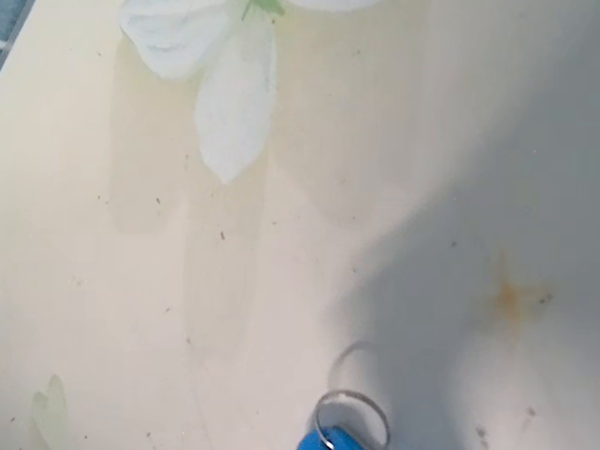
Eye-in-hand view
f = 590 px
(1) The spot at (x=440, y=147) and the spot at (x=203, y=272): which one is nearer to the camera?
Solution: the spot at (x=440, y=147)
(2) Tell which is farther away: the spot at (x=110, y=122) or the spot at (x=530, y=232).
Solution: the spot at (x=110, y=122)
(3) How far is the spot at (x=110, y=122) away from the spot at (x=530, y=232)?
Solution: 15.9 cm
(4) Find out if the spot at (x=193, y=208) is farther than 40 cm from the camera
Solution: no
